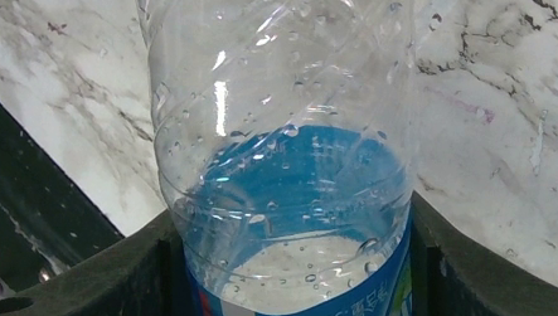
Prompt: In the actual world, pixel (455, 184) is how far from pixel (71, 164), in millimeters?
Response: Looks like 219mm.

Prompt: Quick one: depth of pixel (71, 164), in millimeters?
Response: Somewhere near 322mm.

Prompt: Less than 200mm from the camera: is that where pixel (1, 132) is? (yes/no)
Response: No.

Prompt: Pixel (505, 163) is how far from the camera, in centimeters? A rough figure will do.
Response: Looks like 19cm.

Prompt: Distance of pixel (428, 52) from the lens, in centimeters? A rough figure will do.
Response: 19cm from the camera.

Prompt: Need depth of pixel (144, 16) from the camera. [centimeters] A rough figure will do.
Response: About 25cm.

